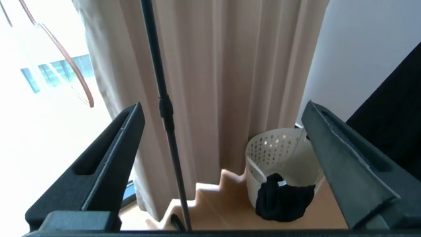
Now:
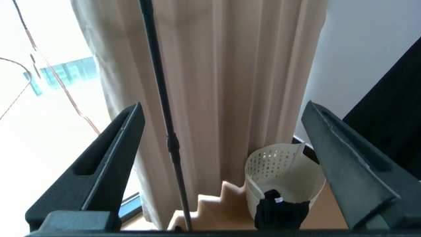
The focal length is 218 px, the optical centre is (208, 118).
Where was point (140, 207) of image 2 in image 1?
[134, 195]
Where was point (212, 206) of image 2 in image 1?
[210, 195]
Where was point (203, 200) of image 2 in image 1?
[201, 188]
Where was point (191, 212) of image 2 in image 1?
[188, 201]
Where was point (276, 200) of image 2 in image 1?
[278, 183]
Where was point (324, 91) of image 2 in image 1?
[328, 73]
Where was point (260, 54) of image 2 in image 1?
[262, 29]
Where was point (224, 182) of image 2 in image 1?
[223, 171]
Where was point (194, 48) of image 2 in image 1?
[191, 15]
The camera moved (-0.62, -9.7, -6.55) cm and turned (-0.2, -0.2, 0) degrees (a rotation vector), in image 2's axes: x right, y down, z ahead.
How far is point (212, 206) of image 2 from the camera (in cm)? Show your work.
In image 1: (210, 195)
Lens distortion: small
Corrected for the turn = (210, 195) rotated by (0.2, 0.2, 0) degrees = (211, 194)
Disparity in y = 194 - 206 = -12 px
Pixels from centre = 194 - 118 = 76 px
Depth = (focal length × move down - pixels from centre × move ahead) / disparity = (218 × (-9.7) - 76 × (-6.55)) / (-12) = (-2114.6 - (-497.8)) / (-12) = -1616.8 / (-12) = 134.7 cm
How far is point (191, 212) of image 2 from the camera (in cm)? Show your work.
In image 1: (188, 201)
Lens distortion: small
Corrected for the turn = (188, 201) rotated by (0.2, 0.2, 0) degrees = (189, 200)
Disparity in y = 200 - 212 = -12 px
Pixels from centre = 200 - 118 = 82 px
Depth = (focal length × move down - pixels from centre × move ahead) / disparity = (218 × (-9.7) - 82 × (-6.55)) / (-12) = (-2114.6 - (-537.1)) / (-12) = -1577.5 / (-12) = 131.5 cm
